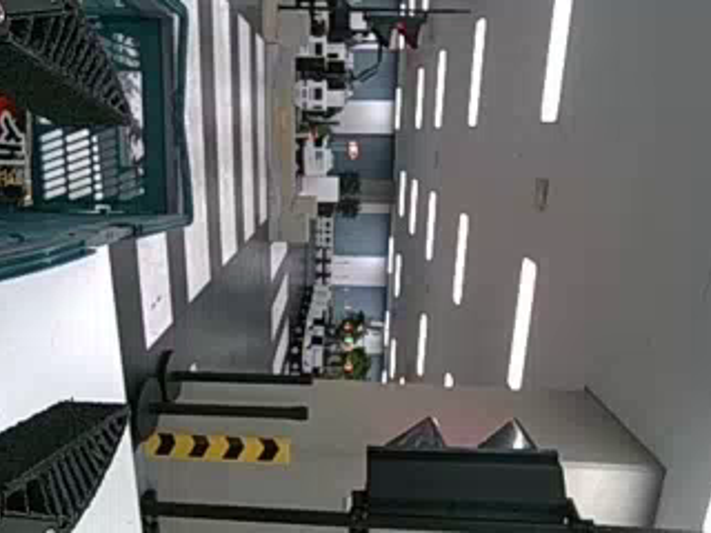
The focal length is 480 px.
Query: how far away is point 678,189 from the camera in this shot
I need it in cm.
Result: ~251.7 cm
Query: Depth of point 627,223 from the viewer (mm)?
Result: ~2938 mm
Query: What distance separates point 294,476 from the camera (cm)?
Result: ~255.8 cm
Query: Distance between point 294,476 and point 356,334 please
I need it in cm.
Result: ~819.8 cm
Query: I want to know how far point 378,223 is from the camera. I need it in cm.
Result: ~1120.0 cm
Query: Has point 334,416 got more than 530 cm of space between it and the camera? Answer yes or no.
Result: No
